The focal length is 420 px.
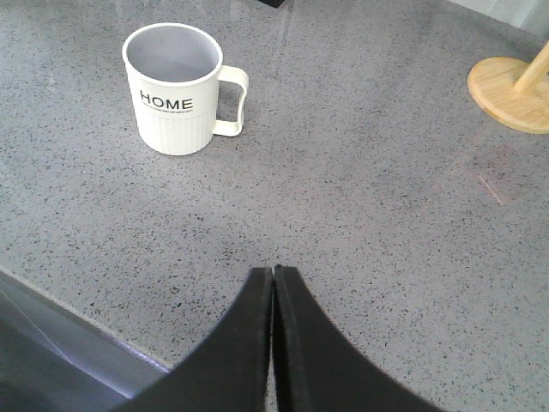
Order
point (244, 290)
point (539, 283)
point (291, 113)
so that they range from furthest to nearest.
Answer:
point (291, 113) > point (539, 283) > point (244, 290)

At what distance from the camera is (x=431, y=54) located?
0.584 meters

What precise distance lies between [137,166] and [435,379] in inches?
12.65

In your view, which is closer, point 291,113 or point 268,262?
point 268,262

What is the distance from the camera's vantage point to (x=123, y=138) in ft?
1.395

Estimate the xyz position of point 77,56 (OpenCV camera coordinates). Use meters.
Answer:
(-0.219, -0.158, 0.481)

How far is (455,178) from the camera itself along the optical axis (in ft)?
1.522

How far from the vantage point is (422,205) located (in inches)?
17.19

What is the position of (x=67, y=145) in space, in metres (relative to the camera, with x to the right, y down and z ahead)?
(-0.197, -0.049, 0.411)

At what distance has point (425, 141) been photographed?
489 mm

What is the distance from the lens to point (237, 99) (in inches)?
18.97

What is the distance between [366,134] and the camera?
0.481m

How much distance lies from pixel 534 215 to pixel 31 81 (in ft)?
1.809

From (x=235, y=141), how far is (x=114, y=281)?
0.186 metres

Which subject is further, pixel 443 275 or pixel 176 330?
pixel 443 275

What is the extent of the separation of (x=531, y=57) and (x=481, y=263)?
0.376 meters

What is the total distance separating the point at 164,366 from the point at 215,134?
0.233m

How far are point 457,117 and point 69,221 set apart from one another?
1.464 ft

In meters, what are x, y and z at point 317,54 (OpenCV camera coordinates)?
(0.059, -0.182, 0.547)

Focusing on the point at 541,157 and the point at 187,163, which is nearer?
the point at 187,163

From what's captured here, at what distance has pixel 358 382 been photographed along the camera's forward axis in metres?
0.064

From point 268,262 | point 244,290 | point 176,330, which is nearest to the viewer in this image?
point 244,290

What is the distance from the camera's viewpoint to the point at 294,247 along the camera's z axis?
0.387 metres
